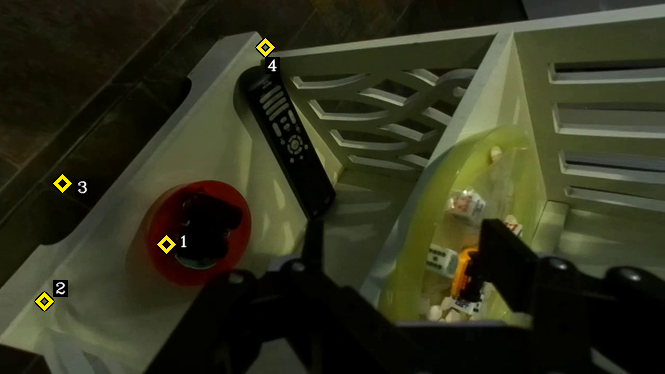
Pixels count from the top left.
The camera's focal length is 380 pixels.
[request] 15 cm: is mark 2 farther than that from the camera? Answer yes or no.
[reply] yes
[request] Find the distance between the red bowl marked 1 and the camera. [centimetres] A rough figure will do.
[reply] approximately 40 cm
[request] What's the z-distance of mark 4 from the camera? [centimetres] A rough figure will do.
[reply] approximately 47 cm
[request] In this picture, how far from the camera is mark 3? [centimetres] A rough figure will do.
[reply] approximately 42 cm
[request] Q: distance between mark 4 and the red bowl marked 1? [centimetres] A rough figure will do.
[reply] approximately 26 cm
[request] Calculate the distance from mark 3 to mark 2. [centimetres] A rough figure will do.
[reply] approximately 13 cm
